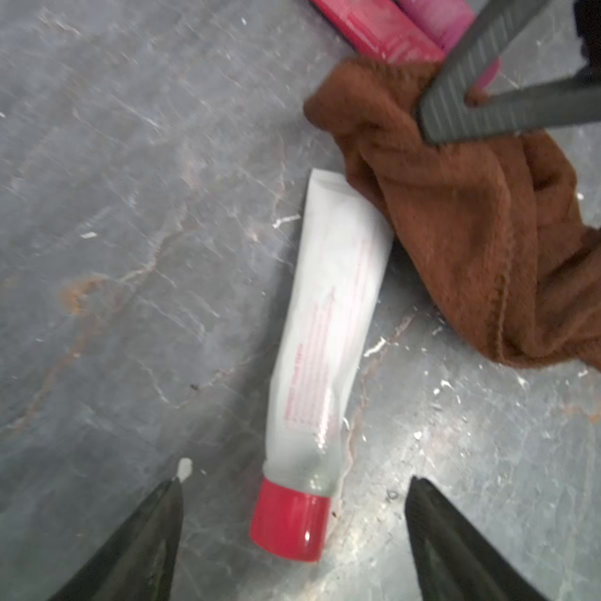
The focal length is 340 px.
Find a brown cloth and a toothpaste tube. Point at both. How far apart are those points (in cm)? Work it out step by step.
Brown cloth: pixel (491, 250), depth: about 13.0 cm
Toothpaste tube: pixel (330, 323), depth: about 13.5 cm
Difference across the image: about 6.7 cm
Depth difference = 13.5 - 13.0 = 0.5 cm
Straight-line distance = sqrt(difference across the image^2 + depth difference^2) = sqrt(6.7^2 + 0.5^2) = 6.7 cm
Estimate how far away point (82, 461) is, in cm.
12.9
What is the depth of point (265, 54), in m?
0.196
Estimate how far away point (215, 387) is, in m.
0.145
